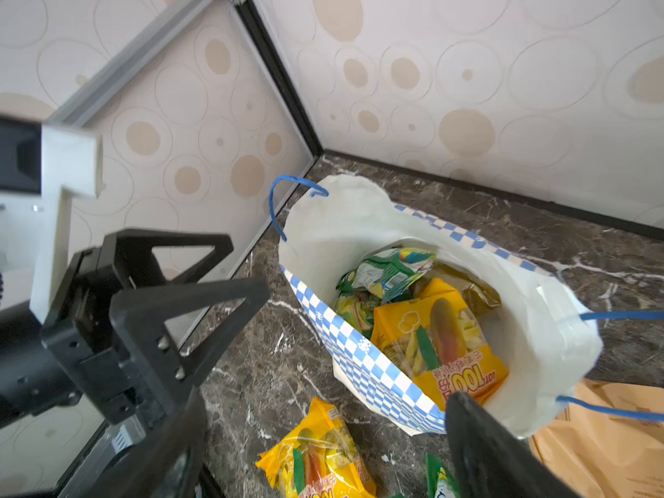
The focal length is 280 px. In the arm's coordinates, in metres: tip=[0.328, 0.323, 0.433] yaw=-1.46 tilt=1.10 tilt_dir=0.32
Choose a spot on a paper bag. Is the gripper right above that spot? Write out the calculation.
Paper bag: at (619, 458)
Spot straight below the gripper: (432, 438)
Offset right in the image ≈ 0.202 m
Offset up in the image ≈ -0.022 m
Image right, in the arm's axes = (cos(yaw), sin(yaw)) = (cos(-1.46), sin(-1.46)) = (0.111, -0.994)
Image up, in the arm's axes = (-sin(yaw), cos(yaw)) = (0.994, 0.111)
Move = offset right · image right + offset up · image up = 0.202 · (0.111, -0.994) + (-0.022) · (0.994, 0.111) = (0.001, -0.203) m
Goal = tip + move = (0.328, 0.323) + (0.001, -0.203) = (0.329, 0.120) m
Length of the move = √(0.001² + (-0.203)²) = 0.203 m
Lined up (within 0.02 m)? 0.203 ≥ 0.02, so no
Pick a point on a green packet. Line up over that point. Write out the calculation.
Green packet: at (391, 270)
Spot straight below the gripper: (432, 438)
Offset right in the image ≈ -0.008 m
Offset up in the image ≈ 0.200 m
Image right, in the arm's axes = (cos(yaw), sin(yaw)) = (cos(-1.46), sin(-1.46)) = (0.111, -0.994)
Image up, in the arm's axes = (-sin(yaw), cos(yaw)) = (0.994, 0.111)
Move = offset right · image right + offset up · image up = -0.008 · (0.111, -0.994) + 0.200 · (0.994, 0.111) = (0.198, 0.030) m
Goal = tip + move = (0.328, 0.323) + (0.198, 0.030) = (0.526, 0.353) m
Length of the move = √(0.198² + 0.030²) = 0.200 m
Lined up before the move (within 0.02 m)? 0.200 ≥ 0.02, so no
